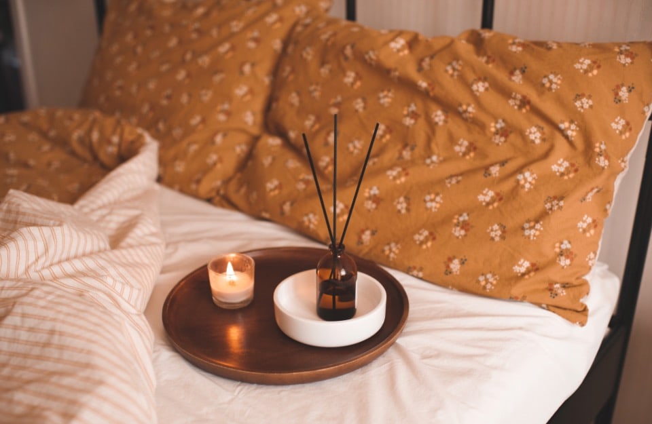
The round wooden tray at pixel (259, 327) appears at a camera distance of 45.9 inches.
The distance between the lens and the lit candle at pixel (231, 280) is 47.2 inches.
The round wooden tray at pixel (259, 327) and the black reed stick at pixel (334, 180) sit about 8.8 inches from each other.
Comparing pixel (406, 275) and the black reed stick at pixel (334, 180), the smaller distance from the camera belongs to the black reed stick at pixel (334, 180).
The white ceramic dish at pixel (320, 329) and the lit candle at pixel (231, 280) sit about 6.6 inches from each other.
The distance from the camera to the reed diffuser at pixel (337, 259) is 44.0 inches.
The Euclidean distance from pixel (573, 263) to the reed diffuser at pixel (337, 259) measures 13.8 inches.
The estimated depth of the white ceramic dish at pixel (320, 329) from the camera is 43.1 inches.
